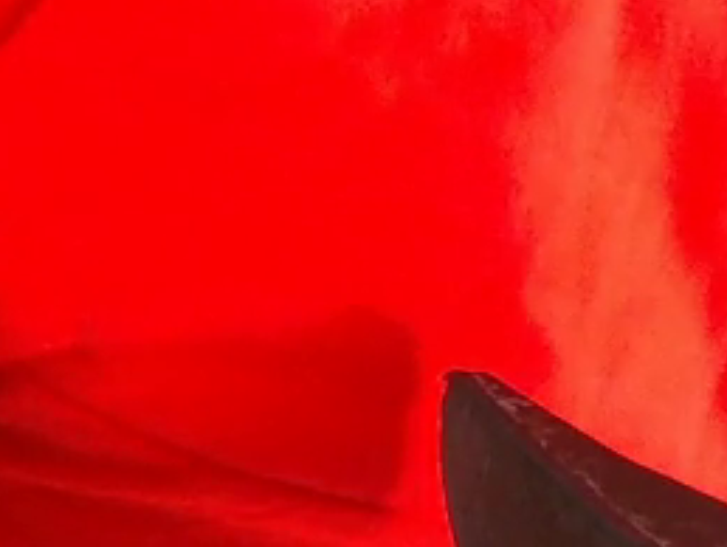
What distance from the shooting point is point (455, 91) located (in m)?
0.139

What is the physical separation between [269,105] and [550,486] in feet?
0.178

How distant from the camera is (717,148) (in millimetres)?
162

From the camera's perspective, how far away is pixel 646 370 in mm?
170

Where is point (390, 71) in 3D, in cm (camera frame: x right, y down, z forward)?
(0.3, -2.4, 13.5)

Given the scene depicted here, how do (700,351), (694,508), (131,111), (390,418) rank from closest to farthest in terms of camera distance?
(694,508), (131,111), (390,418), (700,351)

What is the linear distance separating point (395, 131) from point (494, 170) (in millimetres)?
15

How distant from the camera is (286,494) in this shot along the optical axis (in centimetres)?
15.2

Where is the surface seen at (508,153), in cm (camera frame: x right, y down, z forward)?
(1.8, -1.5, 14.4)

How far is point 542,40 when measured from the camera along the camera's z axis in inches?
5.58

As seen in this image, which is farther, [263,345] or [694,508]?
[263,345]

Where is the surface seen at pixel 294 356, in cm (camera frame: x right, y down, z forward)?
(-0.9, 1.1, 14.5)

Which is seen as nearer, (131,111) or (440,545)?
(131,111)

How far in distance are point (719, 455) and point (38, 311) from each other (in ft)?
0.357

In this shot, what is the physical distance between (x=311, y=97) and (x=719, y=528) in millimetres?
66

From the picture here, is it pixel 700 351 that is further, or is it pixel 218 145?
pixel 700 351

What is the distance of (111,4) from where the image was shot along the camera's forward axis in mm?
124

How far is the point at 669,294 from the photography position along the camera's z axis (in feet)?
0.549

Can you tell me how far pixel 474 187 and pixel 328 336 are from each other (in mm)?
27

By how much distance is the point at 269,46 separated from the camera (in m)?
0.130

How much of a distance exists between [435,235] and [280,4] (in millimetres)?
36

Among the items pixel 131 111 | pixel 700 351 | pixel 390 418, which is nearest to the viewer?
pixel 131 111

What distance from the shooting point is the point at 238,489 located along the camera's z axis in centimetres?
14.9
